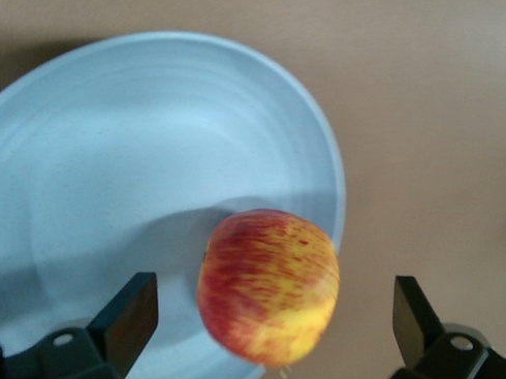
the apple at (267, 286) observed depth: 7 inches
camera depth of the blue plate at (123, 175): 7 inches
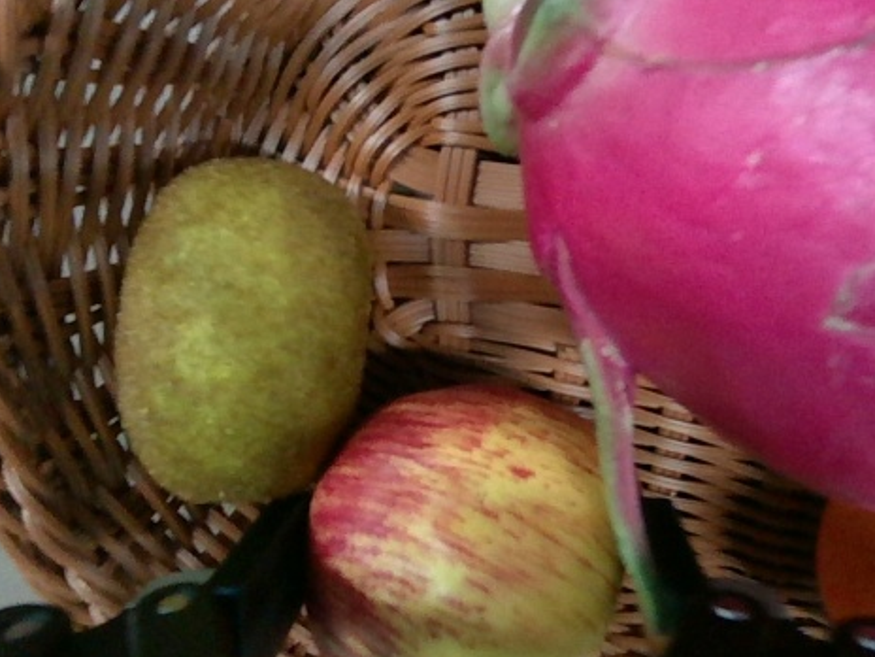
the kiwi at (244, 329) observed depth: 5 inches
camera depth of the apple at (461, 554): 5 inches
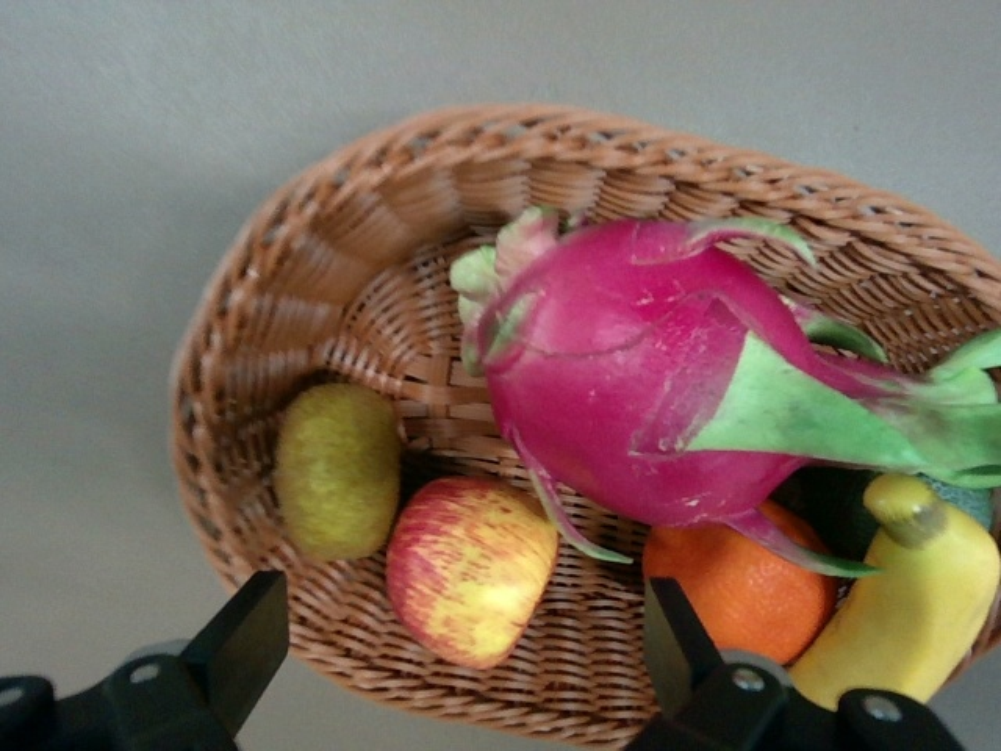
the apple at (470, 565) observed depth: 9 inches
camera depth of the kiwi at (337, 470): 8 inches
